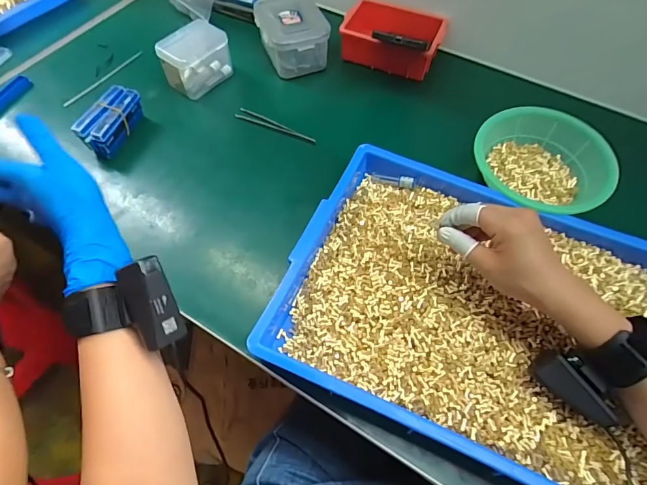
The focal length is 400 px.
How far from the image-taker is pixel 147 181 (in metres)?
0.537

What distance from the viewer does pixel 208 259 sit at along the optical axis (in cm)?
47.7

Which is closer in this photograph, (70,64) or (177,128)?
(177,128)

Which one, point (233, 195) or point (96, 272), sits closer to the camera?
point (96, 272)

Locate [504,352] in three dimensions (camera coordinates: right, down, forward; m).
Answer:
(0.177, 0.108, 0.390)

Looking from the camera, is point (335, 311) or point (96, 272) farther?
point (335, 311)

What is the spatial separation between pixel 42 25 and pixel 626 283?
3.125 feet

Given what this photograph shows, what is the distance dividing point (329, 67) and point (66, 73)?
0.416 metres

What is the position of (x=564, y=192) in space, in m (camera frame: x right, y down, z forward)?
(0.309, -0.064, 0.513)

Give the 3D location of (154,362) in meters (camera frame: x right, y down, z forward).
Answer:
(-0.137, 0.098, 0.326)

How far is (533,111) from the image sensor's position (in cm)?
53.2

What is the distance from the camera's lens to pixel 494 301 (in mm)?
415

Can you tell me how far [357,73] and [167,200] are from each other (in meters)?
0.379

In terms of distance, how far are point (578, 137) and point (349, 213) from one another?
34.1 cm

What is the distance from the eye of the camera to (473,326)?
1.312 ft

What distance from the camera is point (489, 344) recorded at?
1.290 ft

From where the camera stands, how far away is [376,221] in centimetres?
48.4

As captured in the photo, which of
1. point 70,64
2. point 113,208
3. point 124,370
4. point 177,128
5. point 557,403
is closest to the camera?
point 124,370

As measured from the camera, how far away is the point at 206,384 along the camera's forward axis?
1.024 m

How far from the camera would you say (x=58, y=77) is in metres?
0.624

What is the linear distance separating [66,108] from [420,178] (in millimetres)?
524

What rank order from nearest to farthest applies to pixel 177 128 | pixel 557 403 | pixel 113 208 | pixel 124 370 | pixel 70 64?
pixel 124 370, pixel 557 403, pixel 113 208, pixel 177 128, pixel 70 64

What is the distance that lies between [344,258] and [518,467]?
24.8 centimetres
